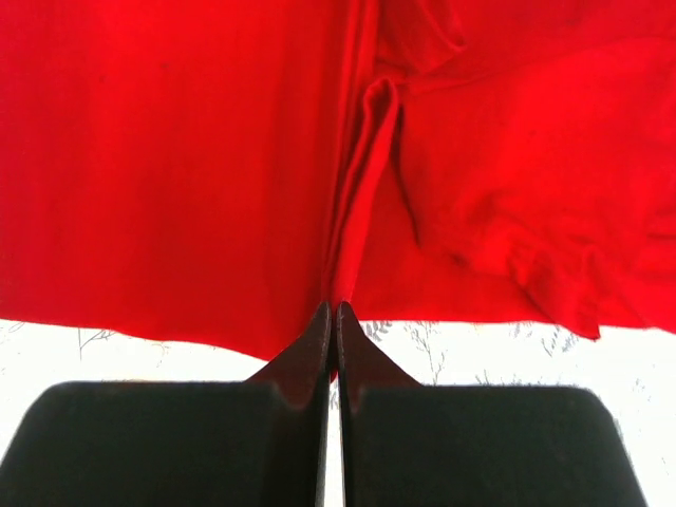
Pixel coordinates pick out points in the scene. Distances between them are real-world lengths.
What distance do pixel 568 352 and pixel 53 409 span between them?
0.298 metres

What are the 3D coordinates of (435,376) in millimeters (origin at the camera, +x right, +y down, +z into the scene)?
(60, 73, 255)

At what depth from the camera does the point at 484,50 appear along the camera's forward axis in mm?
196

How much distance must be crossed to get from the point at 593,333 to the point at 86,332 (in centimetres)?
28.6

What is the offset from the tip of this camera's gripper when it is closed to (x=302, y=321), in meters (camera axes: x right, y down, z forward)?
(-0.016, 0.012, 0.054)

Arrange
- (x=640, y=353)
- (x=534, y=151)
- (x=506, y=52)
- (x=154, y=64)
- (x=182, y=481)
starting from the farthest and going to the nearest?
(x=640, y=353) → (x=534, y=151) → (x=506, y=52) → (x=154, y=64) → (x=182, y=481)

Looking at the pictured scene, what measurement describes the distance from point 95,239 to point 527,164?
0.720 ft

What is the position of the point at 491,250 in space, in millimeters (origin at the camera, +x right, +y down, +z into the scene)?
(82, -4, 223)

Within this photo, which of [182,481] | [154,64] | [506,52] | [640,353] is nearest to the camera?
[182,481]

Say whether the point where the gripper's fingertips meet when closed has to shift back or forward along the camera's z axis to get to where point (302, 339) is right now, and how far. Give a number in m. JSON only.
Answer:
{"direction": "back", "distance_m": 0.043}

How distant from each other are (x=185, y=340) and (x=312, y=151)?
4.47 inches

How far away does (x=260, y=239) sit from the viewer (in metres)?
0.199

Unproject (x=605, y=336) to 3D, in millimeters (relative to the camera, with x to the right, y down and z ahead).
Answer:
(177, 52, 272)

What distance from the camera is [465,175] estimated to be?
208 mm

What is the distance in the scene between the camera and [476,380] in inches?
10.28

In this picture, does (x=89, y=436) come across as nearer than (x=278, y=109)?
Yes

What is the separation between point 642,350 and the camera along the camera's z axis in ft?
0.921

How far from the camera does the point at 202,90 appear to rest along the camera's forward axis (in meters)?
0.182

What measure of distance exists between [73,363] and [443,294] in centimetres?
20.1

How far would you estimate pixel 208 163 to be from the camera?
190 millimetres

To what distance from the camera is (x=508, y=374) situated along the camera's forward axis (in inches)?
10.42

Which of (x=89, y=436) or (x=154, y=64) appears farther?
(x=154, y=64)

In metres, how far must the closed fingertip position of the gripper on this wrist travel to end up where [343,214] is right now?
0.046

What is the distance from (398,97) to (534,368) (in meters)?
0.192

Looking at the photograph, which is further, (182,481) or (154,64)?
(154,64)

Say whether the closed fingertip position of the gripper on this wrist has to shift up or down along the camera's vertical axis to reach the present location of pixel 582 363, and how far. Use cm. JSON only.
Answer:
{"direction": "down", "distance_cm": 5.1}

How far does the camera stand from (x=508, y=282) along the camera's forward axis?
23.7 cm
